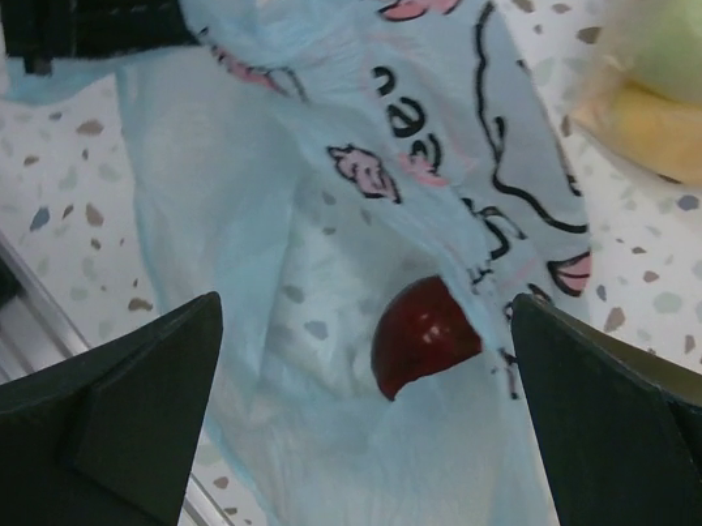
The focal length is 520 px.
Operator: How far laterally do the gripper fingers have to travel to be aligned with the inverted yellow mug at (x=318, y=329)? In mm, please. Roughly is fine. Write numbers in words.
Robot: Inverted yellow mug not visible.
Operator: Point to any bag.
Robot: (x=373, y=158)
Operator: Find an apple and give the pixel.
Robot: (x=426, y=334)
